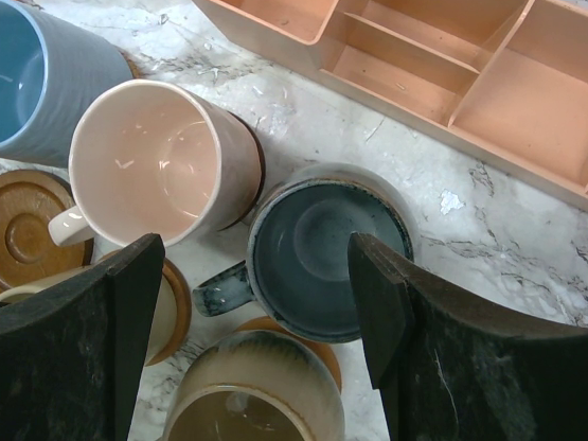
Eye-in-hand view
Operator: how far left or right do the fingers have to go to be in line with the peach organizer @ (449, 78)
No need to be exact. Say it as you would aloud.
Robot: Right: eleven centimetres.
Operator: how far left or right do the fingers have to go to be in line with the blue cup @ (19, 73)
No need to be exact. Say it as you would aloud.
Robot: Left: eighteen centimetres.
Operator: Given the gripper's current pointing direction, how far ahead of the fingertips is the blue cup @ (19, 73)? No need to be exact. Say it as you would aloud.
Robot: Eighteen centimetres.
Operator: How far to go forward till I'm level with the peach organizer? No need to be exact. Say it as you would aloud.
Robot: Twelve centimetres.
